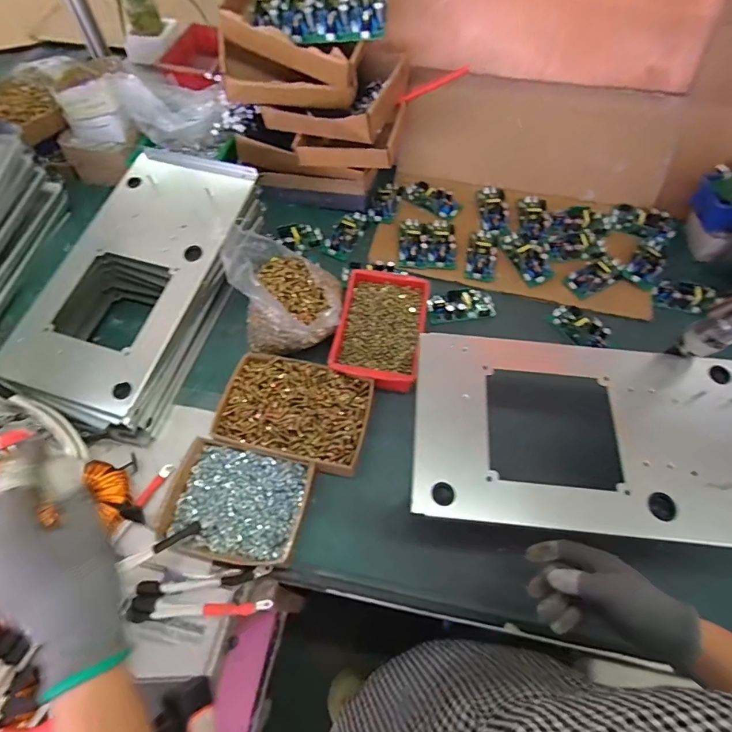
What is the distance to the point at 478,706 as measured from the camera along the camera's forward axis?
420mm

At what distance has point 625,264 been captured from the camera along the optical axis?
2.673 ft

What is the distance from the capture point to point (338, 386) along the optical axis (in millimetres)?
647

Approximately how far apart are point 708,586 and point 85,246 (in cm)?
102.6

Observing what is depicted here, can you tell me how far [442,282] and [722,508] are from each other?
0.51 meters

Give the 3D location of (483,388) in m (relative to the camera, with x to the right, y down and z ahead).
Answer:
(0.142, 0.028, 0.535)

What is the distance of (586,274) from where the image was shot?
0.80 metres

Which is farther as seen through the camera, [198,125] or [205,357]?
[198,125]

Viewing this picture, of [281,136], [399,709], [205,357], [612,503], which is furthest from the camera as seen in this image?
[281,136]

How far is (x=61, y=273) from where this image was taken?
711 millimetres

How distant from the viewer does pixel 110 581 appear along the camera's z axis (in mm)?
296

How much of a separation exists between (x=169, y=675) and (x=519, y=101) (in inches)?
42.89

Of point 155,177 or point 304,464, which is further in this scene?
point 155,177

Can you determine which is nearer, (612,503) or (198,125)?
(612,503)

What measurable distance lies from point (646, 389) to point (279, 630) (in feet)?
2.60

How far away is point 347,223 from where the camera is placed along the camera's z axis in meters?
0.84

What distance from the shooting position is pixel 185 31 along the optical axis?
1047mm

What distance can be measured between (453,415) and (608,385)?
0.642ft

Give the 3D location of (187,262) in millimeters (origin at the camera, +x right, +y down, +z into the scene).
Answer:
(-273, -158, 675)

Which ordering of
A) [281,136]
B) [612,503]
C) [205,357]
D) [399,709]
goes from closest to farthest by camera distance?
[612,503]
[399,709]
[205,357]
[281,136]

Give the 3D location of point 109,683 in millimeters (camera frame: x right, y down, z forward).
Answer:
(-160, 198, 275)

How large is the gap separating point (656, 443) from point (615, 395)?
6.8 centimetres

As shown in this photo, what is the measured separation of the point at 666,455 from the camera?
1.634ft
